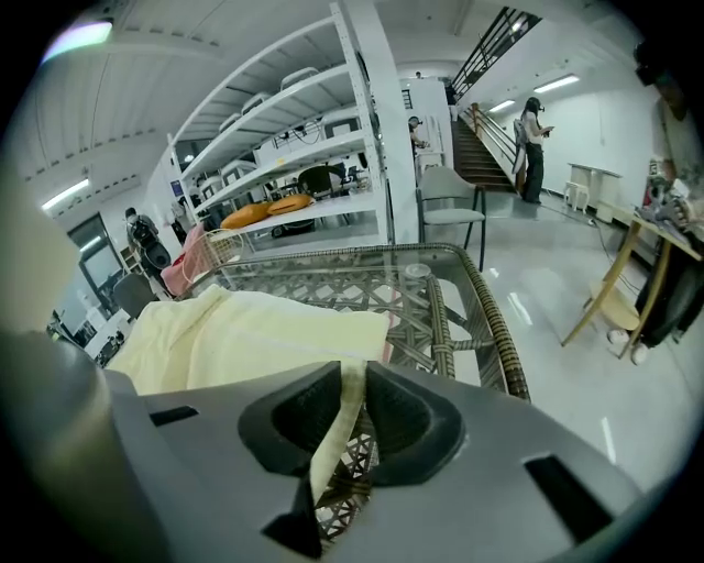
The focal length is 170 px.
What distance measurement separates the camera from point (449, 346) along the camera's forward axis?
0.383 feet

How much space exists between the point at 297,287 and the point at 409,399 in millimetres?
225

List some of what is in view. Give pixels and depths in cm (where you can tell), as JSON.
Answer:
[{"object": "pants", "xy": [243, 329], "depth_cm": 15.3}, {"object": "chair", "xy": [446, 198]}, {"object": "person", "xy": [536, 133]}]

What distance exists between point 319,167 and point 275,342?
1916mm

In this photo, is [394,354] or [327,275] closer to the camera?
[394,354]

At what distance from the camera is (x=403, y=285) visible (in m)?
0.19

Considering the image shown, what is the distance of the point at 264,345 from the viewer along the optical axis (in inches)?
5.35

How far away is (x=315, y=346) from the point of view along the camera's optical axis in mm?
128

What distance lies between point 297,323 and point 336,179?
6.405 ft

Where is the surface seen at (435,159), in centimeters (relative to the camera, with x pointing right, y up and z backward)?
(156.5, 236.7, -257.2)

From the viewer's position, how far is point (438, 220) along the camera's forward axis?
1049mm

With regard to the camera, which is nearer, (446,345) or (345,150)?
(446,345)

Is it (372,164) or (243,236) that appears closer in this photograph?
(372,164)

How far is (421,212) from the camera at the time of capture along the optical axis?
1.12m

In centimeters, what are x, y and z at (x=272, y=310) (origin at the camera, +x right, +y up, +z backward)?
(-9.6, -3.3, -18.3)

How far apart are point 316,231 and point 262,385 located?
1956mm

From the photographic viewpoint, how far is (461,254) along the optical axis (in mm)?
209

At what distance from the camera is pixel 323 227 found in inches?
75.37
